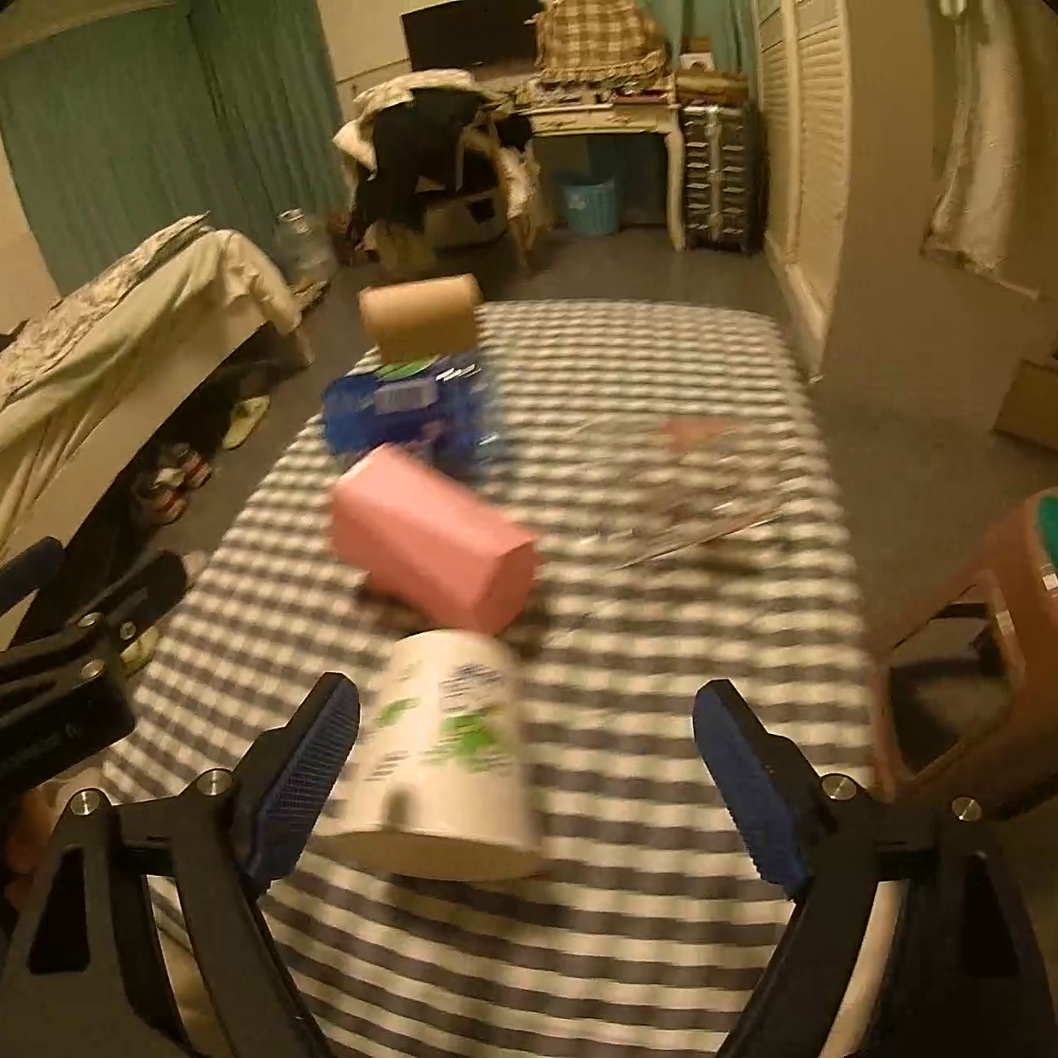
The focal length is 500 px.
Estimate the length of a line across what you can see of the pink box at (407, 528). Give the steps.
True span ≈ 10.8 cm
Endpoints: (336, 482), (526, 606)
Span in pixels = √((526 − 336)² + (606 − 482)²) = 227 px
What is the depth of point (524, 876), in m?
0.16
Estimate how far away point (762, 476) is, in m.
0.27
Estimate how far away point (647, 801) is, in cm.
17.3
